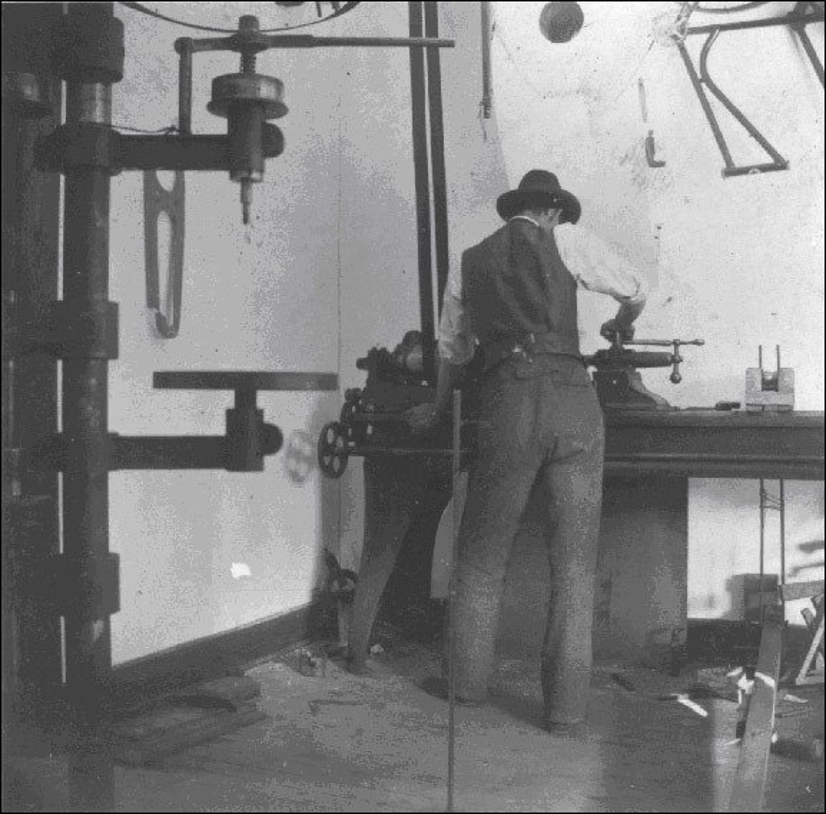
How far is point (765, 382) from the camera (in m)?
3.96
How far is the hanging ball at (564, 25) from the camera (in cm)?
502.0
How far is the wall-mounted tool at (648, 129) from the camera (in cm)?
493.0
